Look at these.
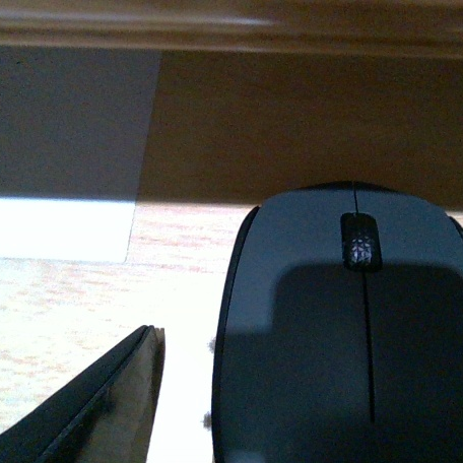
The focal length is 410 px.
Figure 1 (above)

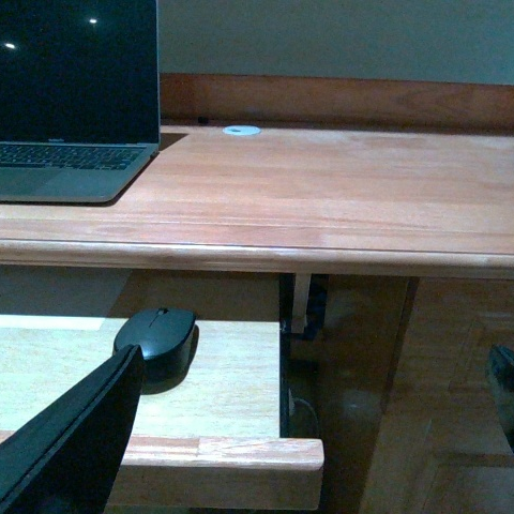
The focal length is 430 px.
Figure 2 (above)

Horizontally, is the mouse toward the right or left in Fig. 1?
right

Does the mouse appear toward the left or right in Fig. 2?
left

